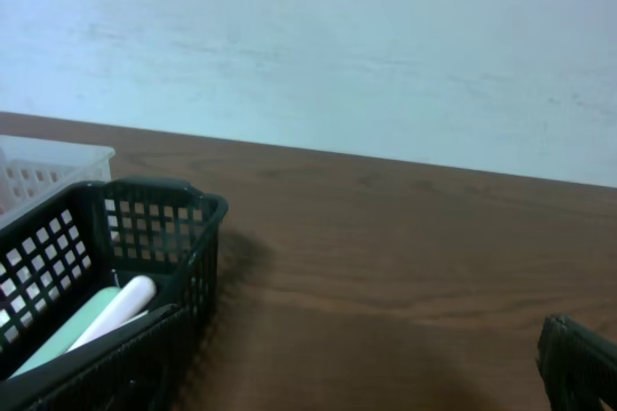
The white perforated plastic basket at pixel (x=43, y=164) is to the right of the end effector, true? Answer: Nope.
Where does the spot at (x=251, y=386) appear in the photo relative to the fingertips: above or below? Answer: In the photo, the spot at (x=251, y=386) is below the fingertips.
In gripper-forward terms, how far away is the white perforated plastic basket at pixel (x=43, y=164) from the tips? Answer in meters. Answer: Along the gripper's pointing direction, the white perforated plastic basket at pixel (x=43, y=164) lies ahead of the fingertips by 0.248 m.
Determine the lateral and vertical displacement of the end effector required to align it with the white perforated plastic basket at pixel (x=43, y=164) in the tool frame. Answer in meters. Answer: To line the gripper up with the white perforated plastic basket at pixel (x=43, y=164) in its own frame, it should move 0.295 m to the left and 0.036 m down.
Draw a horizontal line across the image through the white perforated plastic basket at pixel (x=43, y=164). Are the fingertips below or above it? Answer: In the image, the fingertips are below the white perforated plastic basket at pixel (x=43, y=164).
